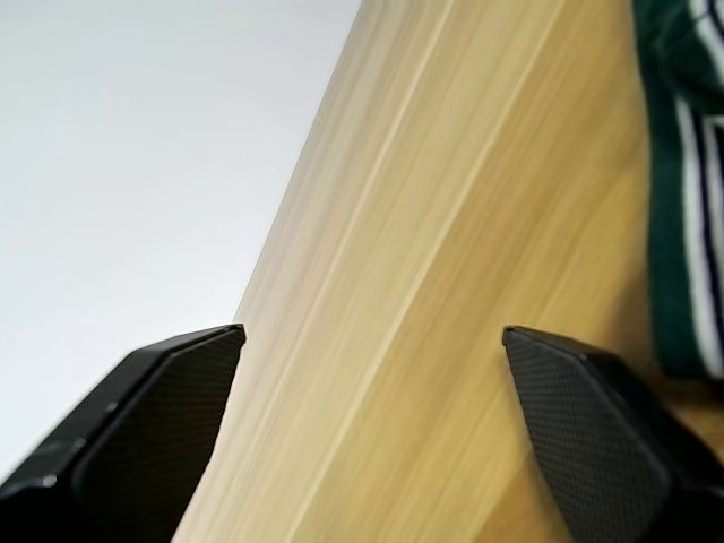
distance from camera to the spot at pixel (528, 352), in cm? Its depth is about 8.4 cm.
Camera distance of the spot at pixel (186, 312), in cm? It's about 52.8 cm away.
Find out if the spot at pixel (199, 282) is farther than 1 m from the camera No
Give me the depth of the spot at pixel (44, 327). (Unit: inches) Maybe 18.6 in.
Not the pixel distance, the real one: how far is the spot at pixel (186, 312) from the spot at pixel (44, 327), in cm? I get 17.9 cm.
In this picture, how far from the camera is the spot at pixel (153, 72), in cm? About 43.2 cm.
